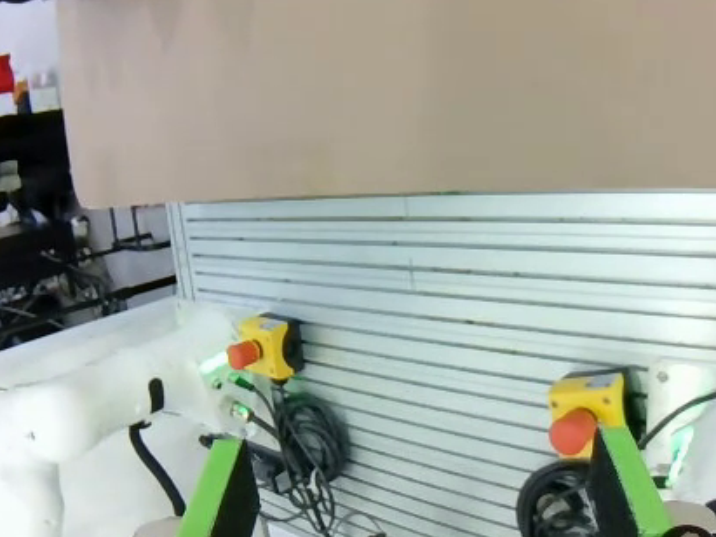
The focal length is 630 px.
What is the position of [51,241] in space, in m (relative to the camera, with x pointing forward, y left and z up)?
(2.999, 1.580, 0.137)

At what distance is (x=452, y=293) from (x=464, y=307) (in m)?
0.02

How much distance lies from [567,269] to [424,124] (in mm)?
219

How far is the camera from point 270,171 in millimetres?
675

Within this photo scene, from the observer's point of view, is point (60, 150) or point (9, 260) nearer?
point (60, 150)

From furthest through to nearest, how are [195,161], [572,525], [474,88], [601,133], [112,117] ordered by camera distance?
[112,117] > [195,161] > [572,525] > [474,88] > [601,133]

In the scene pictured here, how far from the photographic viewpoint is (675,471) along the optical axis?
1.678 feet

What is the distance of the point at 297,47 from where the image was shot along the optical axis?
607 mm

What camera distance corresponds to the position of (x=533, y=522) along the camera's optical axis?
68.2 cm

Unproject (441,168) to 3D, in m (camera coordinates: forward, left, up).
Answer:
(0.532, -0.071, 0.086)

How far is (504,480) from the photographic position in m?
0.74

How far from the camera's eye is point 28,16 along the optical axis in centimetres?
295.3

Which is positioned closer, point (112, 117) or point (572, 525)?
point (572, 525)

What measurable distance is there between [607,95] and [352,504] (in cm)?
74.1

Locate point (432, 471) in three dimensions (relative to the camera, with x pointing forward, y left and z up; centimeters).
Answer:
(81.4, -9.7, -27.2)

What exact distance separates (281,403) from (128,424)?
0.24 m

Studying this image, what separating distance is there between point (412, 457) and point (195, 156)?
19.11 inches

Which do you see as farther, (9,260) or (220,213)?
(9,260)

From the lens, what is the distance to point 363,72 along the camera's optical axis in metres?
0.56

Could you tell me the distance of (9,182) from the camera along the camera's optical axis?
1788 mm

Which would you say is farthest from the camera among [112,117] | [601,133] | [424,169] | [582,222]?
[112,117]

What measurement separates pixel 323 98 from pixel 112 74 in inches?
17.16

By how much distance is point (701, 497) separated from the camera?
416mm
